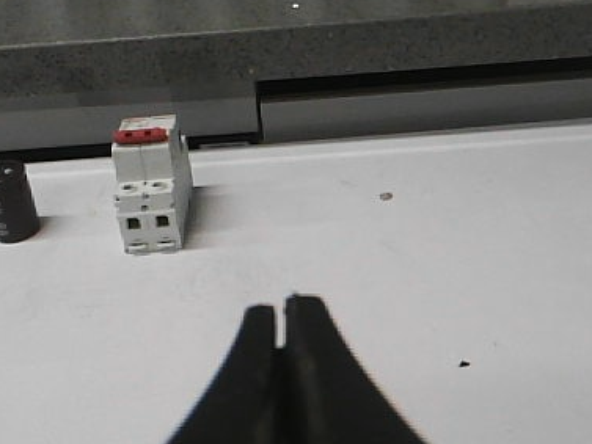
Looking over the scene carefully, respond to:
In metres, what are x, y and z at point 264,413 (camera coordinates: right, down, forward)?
(-0.003, 0.020, 0.084)

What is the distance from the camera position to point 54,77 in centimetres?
54.1

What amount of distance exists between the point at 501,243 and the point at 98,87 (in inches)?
11.72

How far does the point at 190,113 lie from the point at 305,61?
101 mm

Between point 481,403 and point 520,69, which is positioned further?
point 520,69

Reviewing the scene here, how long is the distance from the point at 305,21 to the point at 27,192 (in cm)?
22.1

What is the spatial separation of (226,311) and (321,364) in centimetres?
33.4

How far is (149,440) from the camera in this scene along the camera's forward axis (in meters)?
0.352

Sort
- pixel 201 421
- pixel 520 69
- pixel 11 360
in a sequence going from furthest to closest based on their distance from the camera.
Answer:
1. pixel 520 69
2. pixel 11 360
3. pixel 201 421

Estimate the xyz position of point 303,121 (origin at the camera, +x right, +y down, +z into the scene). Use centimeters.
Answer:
(0.6, -7.7, 58.7)

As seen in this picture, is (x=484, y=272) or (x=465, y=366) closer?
(x=465, y=366)

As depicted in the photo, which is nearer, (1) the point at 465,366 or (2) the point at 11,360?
(1) the point at 465,366

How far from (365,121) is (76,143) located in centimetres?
22.1

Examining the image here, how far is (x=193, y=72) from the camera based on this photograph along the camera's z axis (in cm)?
54.3

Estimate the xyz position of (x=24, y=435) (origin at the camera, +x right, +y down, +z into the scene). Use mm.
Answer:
(-123, 96, 360)

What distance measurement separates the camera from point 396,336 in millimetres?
396

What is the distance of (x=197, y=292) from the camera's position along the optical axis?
1.446 feet

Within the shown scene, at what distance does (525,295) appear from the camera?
0.417 meters

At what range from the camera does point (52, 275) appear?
0.466 metres

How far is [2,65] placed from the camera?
0.534 meters

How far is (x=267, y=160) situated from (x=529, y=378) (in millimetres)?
266

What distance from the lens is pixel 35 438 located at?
0.359 meters

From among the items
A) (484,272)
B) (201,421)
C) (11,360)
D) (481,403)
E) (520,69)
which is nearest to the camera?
(201,421)
